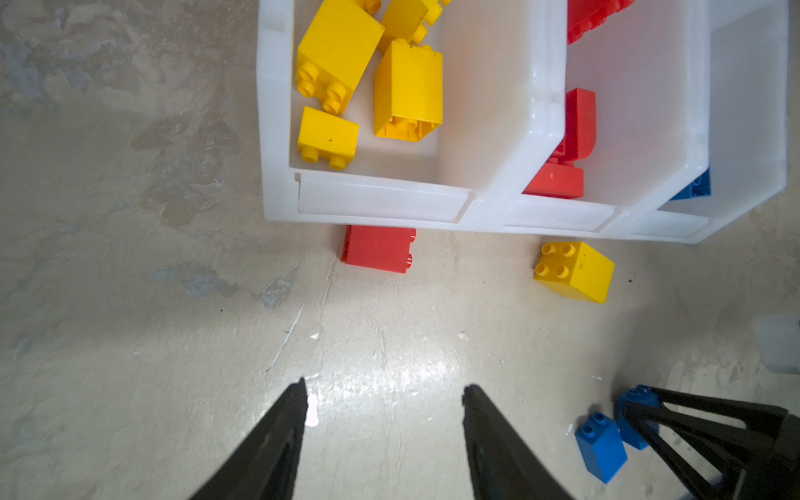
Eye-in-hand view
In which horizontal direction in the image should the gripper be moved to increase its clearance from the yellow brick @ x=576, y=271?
left

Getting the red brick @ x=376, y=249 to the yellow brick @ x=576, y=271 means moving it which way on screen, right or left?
right

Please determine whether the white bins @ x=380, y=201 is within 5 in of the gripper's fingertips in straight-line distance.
yes

